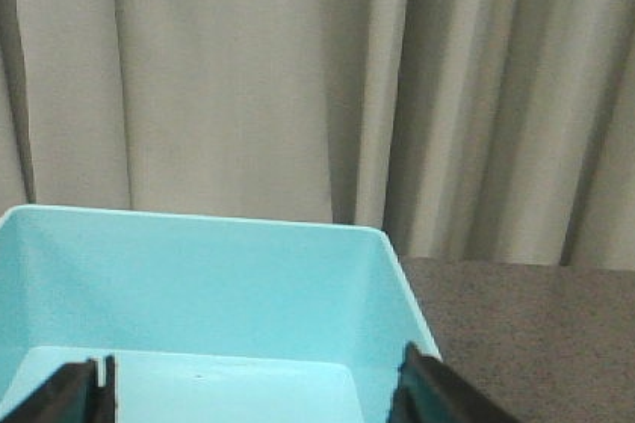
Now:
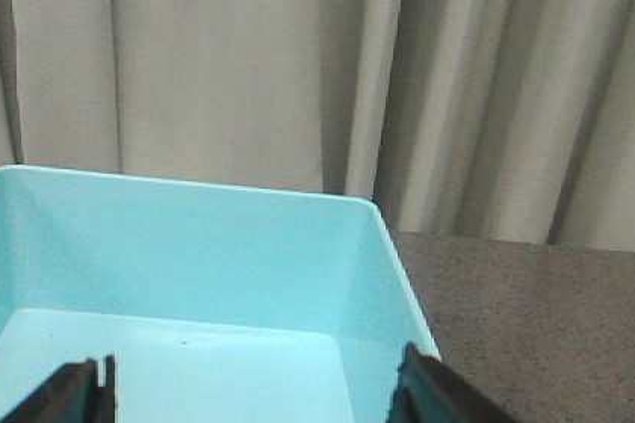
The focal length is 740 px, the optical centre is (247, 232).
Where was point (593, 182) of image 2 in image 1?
[604, 202]
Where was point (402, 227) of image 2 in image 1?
[413, 253]
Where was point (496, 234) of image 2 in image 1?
[509, 258]
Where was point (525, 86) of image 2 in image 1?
[531, 109]
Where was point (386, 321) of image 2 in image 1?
[399, 350]
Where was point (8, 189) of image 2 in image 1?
[21, 229]
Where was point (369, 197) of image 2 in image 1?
[379, 225]
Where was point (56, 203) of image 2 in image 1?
[68, 240]
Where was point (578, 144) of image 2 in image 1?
[587, 164]
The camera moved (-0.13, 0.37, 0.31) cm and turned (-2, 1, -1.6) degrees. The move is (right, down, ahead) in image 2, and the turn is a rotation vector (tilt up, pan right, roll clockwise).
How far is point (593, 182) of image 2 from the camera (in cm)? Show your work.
Same point in image 1: (604, 202)
Lens distortion: small
With the camera's turn undone = (604, 202) rotated by (2, -1, 1.6) degrees = (590, 186)
Parallax in y = 186 - 182 = 4 px, too small to triangulate
Depth by eye ~ 70.0 cm
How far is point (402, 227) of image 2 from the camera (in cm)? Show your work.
Same point in image 1: (413, 253)
Lens distortion: small
With the camera's turn undone = (413, 253) rotated by (2, -1, 1.6) degrees = (399, 232)
Parallax in y = 232 - 227 = 5 px, too small to triangulate
Depth by eye ~ 71.4 cm
